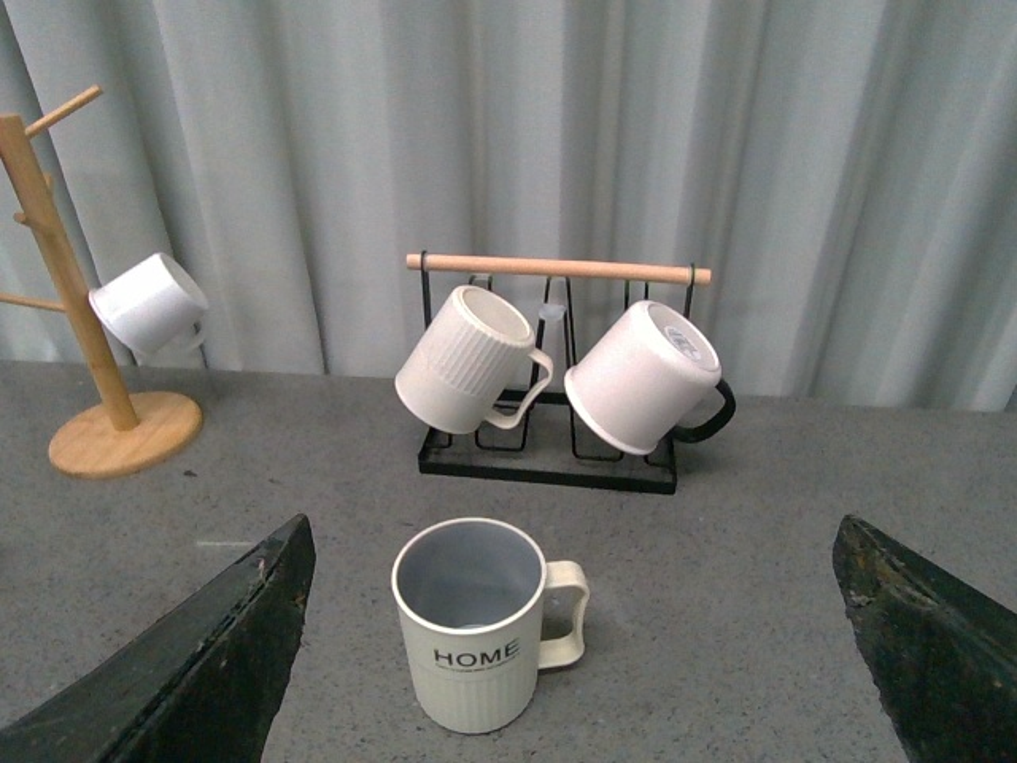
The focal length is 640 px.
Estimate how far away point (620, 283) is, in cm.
56.4
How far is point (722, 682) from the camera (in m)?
0.386
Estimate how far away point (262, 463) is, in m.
0.576
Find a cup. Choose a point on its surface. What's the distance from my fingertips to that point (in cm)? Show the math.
Where the fingertips would meet: at (559, 531), depth ≈ 10.0 cm
Cup: at (471, 580), depth ≈ 39.9 cm
Forward = object depth - fingertip depth = 39.9 - 10.0 = 29.9 cm
Right of the fingertips ≈ -3.2 cm
Down from the fingertips ≈ 9.8 cm
Straight-line distance = √(forward² + right² + down²) = √(29.9² + (-3.2)² + 9.8²) = 31.6 cm
